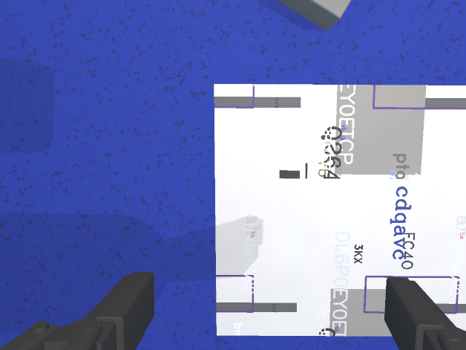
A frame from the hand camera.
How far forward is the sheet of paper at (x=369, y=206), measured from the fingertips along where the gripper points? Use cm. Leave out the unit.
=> 16.7
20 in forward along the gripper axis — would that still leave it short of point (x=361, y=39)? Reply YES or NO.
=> NO.
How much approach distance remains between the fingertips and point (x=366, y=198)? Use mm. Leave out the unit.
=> 167
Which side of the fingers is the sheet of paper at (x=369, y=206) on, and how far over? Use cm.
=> 8.0 to the right
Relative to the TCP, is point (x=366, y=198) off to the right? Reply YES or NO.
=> YES.
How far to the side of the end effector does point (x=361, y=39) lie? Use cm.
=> 6.9 to the right
